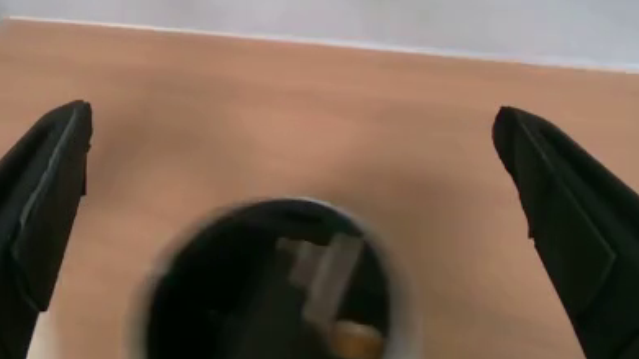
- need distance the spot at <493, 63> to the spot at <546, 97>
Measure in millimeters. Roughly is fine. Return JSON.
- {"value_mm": 78}
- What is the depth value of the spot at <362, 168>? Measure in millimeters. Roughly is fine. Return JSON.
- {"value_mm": 611}
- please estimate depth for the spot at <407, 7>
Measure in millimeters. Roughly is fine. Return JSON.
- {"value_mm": 662}
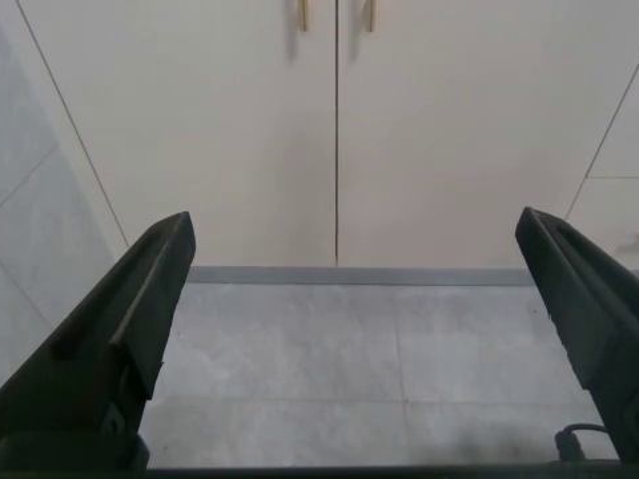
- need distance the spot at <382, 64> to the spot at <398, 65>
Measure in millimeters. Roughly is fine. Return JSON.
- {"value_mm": 22}
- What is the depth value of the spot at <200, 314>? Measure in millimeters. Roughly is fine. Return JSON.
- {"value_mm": 950}
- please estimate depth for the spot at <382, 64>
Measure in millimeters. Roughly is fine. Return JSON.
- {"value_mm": 596}
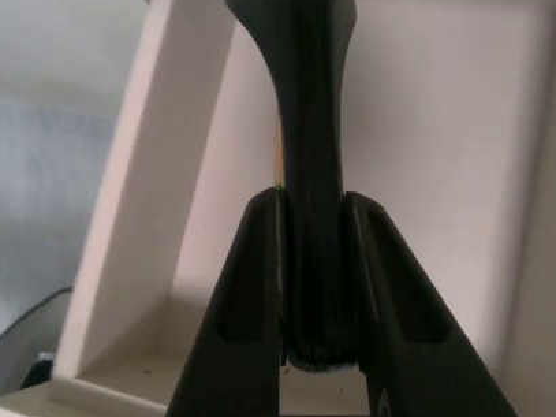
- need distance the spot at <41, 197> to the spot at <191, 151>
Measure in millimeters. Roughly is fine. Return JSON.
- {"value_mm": 701}
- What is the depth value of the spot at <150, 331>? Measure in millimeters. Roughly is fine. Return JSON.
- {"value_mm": 420}
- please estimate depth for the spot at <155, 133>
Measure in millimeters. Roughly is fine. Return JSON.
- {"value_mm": 357}
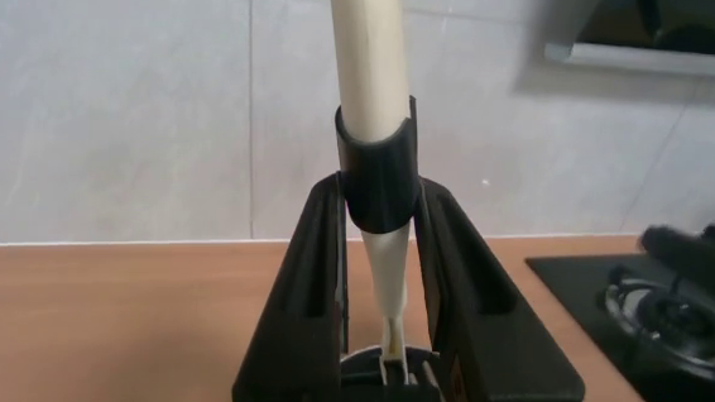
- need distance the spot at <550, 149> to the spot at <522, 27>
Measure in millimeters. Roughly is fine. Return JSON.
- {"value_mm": 259}
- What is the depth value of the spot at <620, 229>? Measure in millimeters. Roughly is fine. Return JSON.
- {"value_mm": 1012}
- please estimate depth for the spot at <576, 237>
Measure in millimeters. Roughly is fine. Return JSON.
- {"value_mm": 974}
